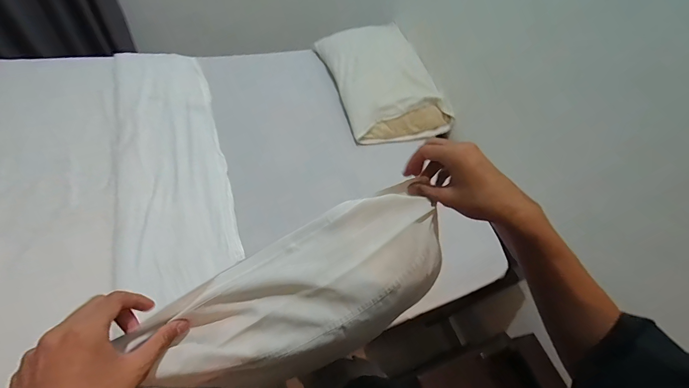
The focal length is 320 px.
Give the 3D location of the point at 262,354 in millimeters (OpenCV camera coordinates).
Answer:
(-90, 175, 344)

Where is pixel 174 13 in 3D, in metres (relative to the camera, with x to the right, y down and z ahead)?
(-0.786, -0.834, 1.456)

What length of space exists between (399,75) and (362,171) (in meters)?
0.388

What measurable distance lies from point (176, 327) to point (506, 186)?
403 mm

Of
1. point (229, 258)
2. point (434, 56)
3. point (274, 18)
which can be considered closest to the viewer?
point (229, 258)

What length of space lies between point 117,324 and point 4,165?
3.278ft

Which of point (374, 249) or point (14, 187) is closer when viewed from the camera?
point (374, 249)

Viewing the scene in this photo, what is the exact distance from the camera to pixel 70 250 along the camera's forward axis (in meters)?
0.796

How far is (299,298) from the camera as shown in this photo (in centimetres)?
37.6

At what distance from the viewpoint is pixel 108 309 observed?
0.986 ft

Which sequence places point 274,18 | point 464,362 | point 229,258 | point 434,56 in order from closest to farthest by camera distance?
1. point 229,258
2. point 464,362
3. point 434,56
4. point 274,18

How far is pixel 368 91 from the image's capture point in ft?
3.876

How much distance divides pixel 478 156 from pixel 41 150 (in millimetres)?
1246

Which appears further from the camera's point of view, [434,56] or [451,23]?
[434,56]

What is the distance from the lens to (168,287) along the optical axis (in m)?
0.765

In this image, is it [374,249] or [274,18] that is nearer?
[374,249]

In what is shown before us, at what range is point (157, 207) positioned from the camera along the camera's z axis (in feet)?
2.883

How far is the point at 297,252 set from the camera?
395mm

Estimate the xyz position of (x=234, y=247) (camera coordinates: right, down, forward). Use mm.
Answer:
(-297, 144, 853)

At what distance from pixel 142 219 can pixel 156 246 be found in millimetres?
97

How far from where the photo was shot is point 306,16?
1.424 m

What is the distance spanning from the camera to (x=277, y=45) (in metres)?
1.534

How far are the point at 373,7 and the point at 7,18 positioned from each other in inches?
62.06
